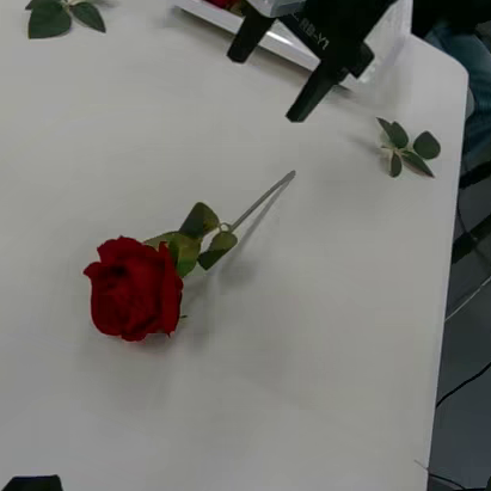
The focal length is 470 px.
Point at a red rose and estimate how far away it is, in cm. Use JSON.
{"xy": [130, 289], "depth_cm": 33.7}
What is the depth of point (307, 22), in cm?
36.1
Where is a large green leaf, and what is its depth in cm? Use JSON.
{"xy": [47, 19], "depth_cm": 58.2}
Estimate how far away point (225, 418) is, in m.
0.378
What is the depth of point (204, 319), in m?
0.423
